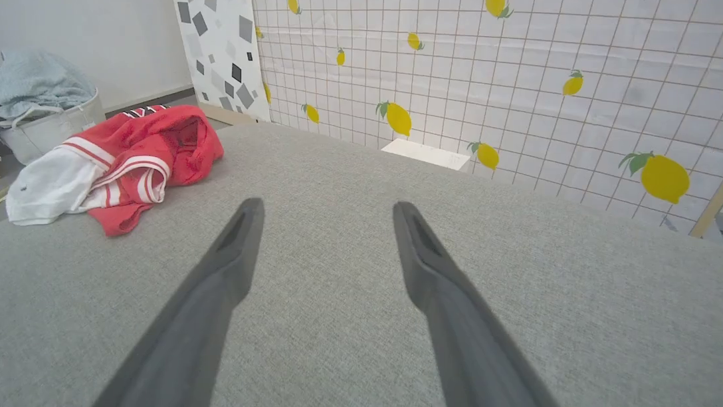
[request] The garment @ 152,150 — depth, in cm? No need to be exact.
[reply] 33 centimetres.
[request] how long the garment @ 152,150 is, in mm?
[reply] 202 millimetres.
